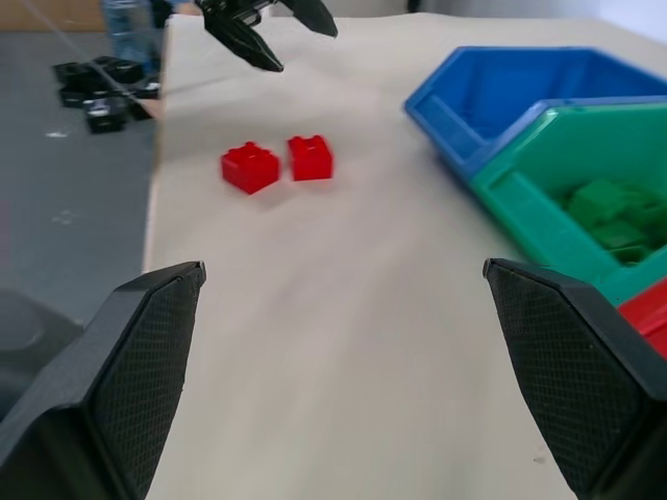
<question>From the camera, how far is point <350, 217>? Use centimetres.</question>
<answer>27.9</answer>
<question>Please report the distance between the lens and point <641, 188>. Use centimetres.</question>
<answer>27.8</answer>
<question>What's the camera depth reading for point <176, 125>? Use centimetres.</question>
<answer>36.3</answer>
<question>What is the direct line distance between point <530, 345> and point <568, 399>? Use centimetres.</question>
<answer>1.3</answer>
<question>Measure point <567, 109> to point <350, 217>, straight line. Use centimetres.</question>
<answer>14.7</answer>
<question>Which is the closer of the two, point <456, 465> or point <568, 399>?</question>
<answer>point <568, 399></answer>
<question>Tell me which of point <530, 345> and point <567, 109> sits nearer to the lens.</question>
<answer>point <530, 345></answer>
